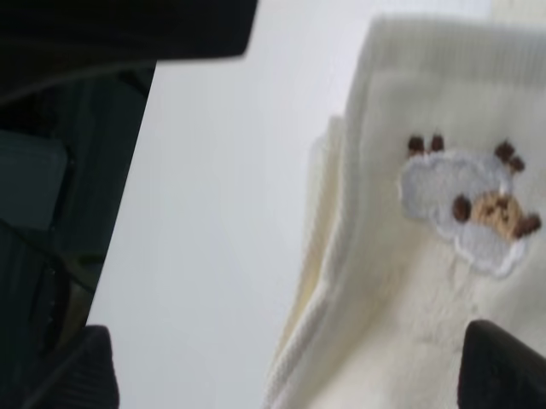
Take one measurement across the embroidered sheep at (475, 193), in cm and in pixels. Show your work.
Actual span ≈ 4.0 cm
Edge pixels: (408, 143), (530, 233)
Span in pixels = √((530 - 408)² + (233 - 143)²) = 152 px
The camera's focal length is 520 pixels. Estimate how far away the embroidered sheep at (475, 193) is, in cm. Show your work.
Depth = focal length × actual span / span in pixels = 520 × 4.0 / 152 = 13.7 cm
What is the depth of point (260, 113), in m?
0.291
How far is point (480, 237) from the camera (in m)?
0.137
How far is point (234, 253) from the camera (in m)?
0.302
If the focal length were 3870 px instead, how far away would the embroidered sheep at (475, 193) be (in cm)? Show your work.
Depth = focal length × actual span / span in pixels = 3870 × 4.0 / 152 = 101.8 cm
